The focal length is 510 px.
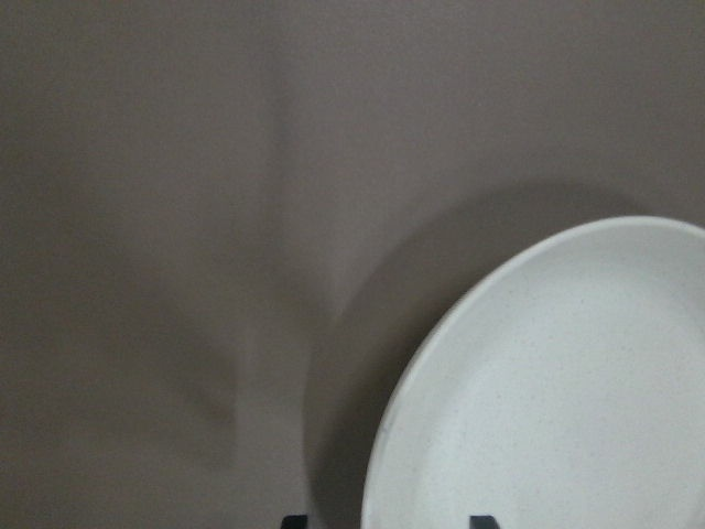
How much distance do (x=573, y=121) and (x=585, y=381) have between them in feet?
0.46

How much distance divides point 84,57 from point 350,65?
4.44 inches

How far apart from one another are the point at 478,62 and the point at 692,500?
0.874 feet

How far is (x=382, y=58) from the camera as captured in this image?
242 mm

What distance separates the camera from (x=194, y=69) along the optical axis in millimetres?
219

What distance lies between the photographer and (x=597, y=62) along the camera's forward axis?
0.28 m

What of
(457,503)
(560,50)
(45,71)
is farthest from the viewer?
(560,50)

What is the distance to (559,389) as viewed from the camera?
0.26 meters

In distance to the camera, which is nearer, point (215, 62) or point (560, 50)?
point (215, 62)

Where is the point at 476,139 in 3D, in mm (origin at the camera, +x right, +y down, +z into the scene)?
(63, -65, 262)

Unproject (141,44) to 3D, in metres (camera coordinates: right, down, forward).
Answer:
(-0.088, -0.092, 0.212)

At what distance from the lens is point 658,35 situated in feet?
0.94

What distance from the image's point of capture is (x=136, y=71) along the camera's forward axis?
21.3 centimetres

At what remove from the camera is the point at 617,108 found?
0.939 feet

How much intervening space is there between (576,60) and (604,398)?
0.18m

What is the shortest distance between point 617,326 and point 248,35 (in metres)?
0.23

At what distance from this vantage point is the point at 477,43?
25.4 cm

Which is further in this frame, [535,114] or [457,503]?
[535,114]

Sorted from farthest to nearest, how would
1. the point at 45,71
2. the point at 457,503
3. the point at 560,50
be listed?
the point at 560,50
the point at 457,503
the point at 45,71

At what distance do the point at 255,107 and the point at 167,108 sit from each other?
37mm

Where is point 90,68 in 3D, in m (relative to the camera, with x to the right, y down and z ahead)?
(-0.107, -0.081, 0.208)

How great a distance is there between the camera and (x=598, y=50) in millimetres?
276

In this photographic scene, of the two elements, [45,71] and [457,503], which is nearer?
[45,71]
